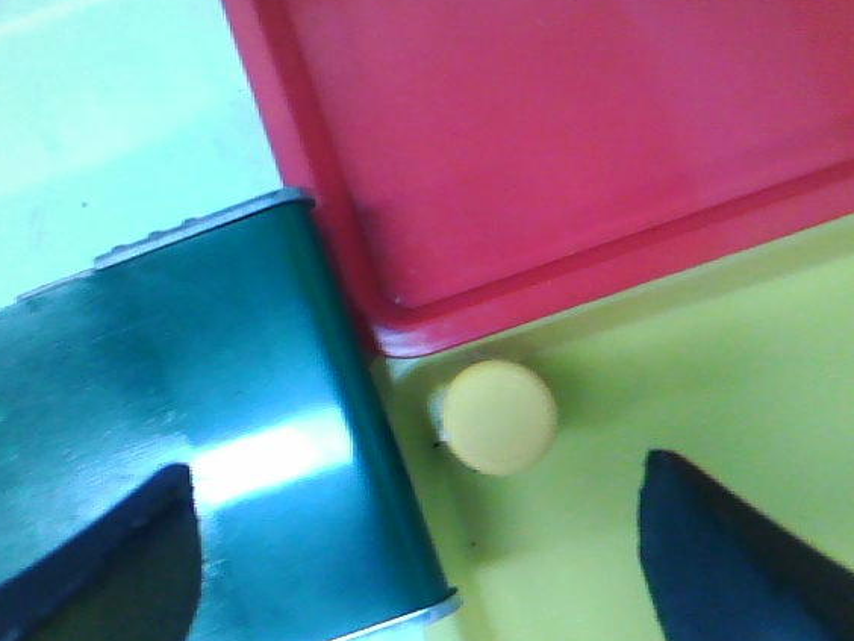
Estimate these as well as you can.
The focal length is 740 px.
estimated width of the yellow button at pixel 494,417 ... 3.9 cm
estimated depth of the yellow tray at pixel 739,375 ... 31.0 cm
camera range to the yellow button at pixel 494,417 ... 24.2 cm
